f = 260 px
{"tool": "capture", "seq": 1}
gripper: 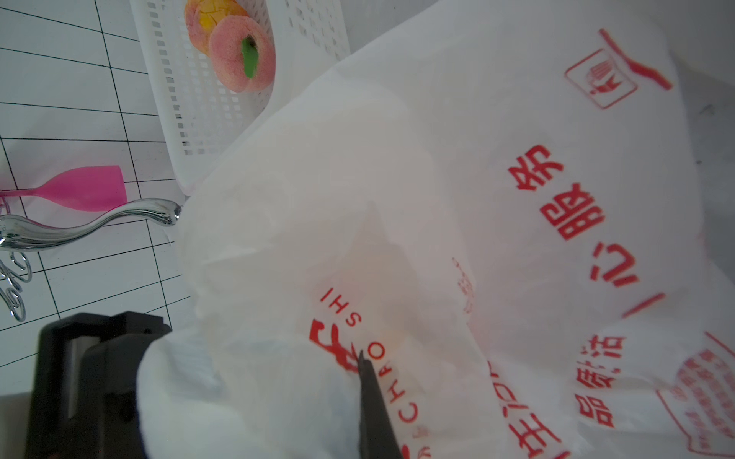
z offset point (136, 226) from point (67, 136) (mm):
99
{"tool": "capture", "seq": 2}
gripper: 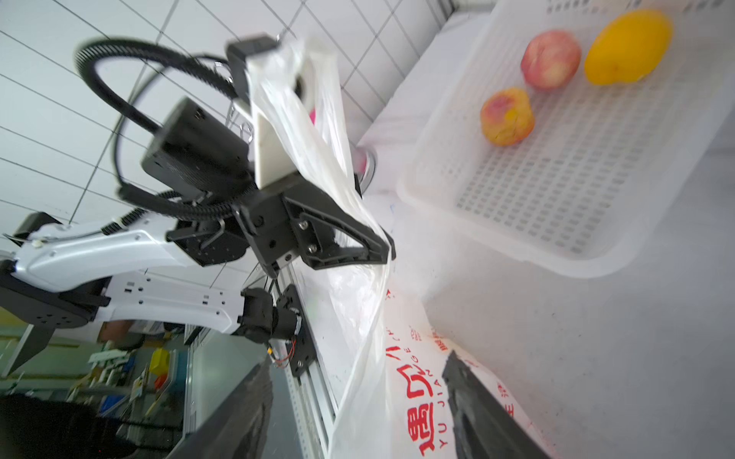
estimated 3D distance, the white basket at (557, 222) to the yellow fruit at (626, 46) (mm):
197
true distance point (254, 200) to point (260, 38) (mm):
89
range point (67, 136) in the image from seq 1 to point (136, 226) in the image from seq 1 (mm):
196
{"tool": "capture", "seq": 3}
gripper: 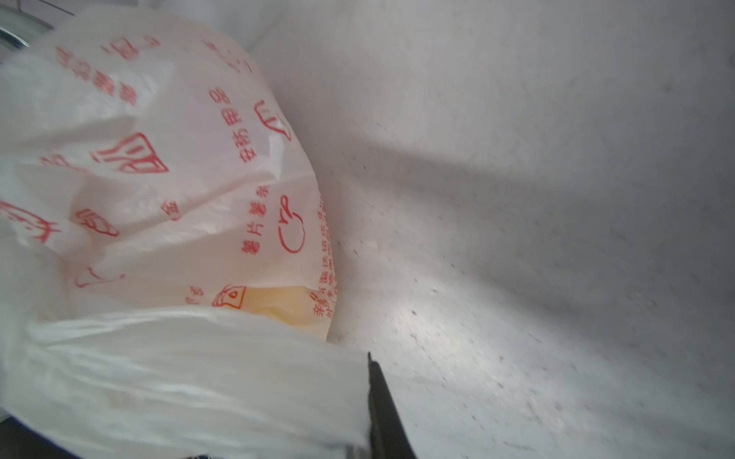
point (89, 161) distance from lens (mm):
103
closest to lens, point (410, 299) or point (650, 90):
point (650, 90)
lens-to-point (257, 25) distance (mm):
219
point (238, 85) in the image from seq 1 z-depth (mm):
280
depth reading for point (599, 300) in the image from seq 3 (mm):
112
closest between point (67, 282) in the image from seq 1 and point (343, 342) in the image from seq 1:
point (343, 342) in the image from seq 1
